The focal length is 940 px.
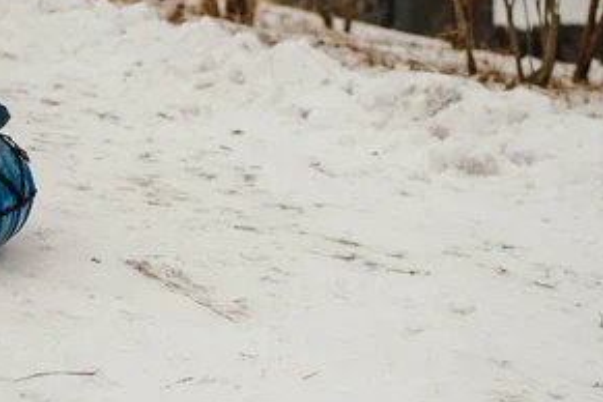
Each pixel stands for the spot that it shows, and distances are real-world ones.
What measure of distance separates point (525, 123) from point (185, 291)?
4.05 m

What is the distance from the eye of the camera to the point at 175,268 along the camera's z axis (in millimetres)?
4162

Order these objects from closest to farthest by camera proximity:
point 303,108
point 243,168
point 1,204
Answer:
point 1,204, point 243,168, point 303,108

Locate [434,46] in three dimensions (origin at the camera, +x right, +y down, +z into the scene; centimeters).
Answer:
(197, -232, 1446)

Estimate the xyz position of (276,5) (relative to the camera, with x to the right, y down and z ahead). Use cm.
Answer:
(-48, -365, 1769)

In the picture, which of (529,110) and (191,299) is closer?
(191,299)

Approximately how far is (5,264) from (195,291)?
0.84 metres

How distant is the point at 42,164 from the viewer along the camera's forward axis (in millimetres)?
5770

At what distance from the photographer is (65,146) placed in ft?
20.6

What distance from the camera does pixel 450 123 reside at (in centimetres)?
725

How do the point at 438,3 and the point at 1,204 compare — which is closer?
the point at 1,204

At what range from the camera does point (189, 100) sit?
26.2 feet

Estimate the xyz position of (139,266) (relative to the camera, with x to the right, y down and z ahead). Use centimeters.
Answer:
(-72, 29, 413)

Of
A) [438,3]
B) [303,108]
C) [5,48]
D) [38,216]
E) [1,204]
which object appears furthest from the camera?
[438,3]

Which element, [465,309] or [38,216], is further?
[38,216]

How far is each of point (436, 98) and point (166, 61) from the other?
8.98 feet

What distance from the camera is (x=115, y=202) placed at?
17.0 ft

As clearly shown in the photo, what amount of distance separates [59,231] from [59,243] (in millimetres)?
218

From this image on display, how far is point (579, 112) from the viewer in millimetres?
8446

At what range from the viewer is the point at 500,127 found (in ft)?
23.7

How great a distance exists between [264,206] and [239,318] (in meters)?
1.82

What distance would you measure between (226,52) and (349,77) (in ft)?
4.10

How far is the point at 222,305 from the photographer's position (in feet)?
12.4
